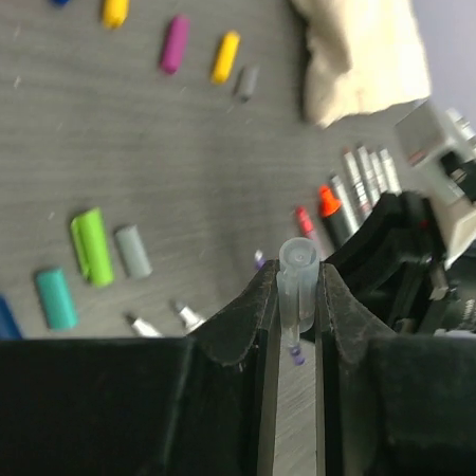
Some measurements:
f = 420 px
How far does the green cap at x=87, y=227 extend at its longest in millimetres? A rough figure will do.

40 mm

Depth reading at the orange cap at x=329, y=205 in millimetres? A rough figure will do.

414 mm

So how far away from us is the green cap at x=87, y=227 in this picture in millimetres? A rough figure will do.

224 mm

